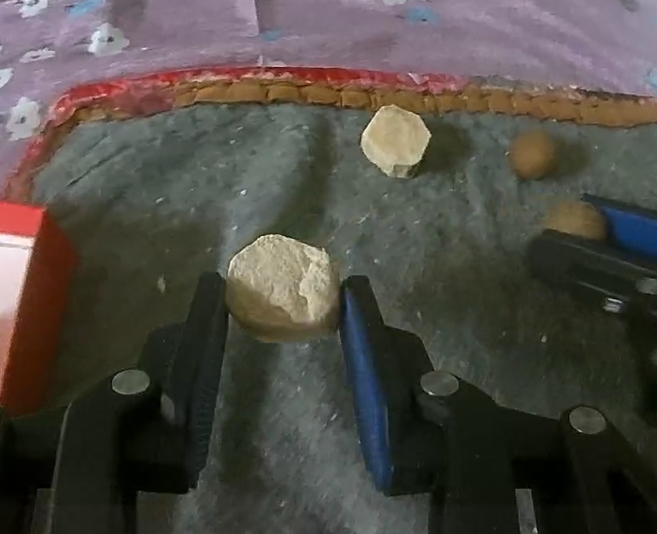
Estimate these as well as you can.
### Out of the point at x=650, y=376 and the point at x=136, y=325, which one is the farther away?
The point at x=136, y=325

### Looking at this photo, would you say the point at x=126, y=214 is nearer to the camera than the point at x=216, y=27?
Yes

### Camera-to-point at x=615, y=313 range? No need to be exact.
12 centimeters

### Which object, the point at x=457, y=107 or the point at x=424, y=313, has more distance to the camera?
The point at x=457, y=107

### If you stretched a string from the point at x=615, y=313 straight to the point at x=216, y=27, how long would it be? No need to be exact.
22 centimeters

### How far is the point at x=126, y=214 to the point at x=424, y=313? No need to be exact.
11 centimeters

